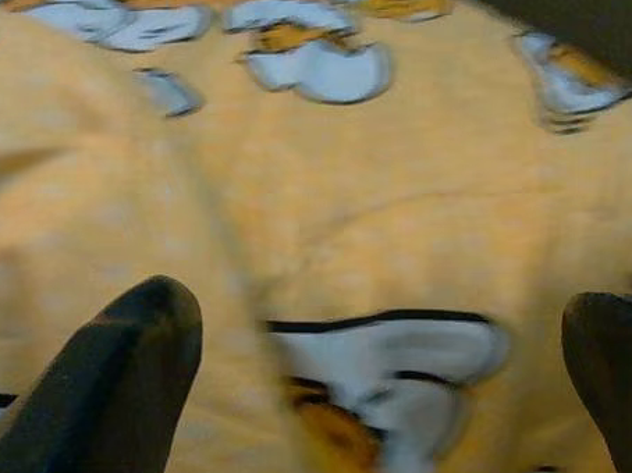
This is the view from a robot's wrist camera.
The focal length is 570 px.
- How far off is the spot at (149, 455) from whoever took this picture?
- I'd say 7.9 cm.
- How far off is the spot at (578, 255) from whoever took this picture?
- I'd say 30.7 cm.
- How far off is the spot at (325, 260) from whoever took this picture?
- I'd say 27.2 cm.
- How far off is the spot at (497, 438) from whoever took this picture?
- I'd say 30.3 cm.
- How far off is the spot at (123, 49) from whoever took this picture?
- I'd say 40.8 cm.
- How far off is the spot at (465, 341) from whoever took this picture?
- I'd say 27.6 cm.
